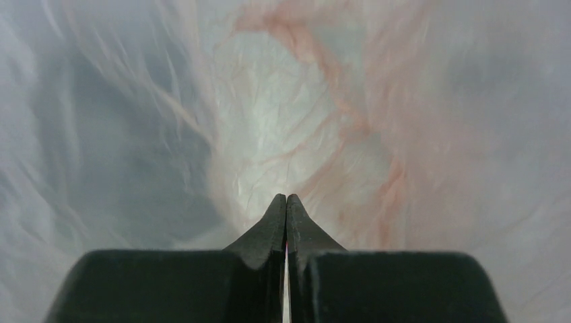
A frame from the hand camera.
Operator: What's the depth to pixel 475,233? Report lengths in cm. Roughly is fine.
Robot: 24 centimeters.
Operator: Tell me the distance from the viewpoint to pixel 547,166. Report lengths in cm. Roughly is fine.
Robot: 24 centimeters.
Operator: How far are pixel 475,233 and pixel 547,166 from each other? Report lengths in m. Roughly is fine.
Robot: 0.08 meters.
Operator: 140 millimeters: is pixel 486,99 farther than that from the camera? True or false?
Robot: True.
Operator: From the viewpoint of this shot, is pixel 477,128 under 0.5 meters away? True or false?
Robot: True.
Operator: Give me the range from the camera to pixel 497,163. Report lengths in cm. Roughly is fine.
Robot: 26 centimeters.
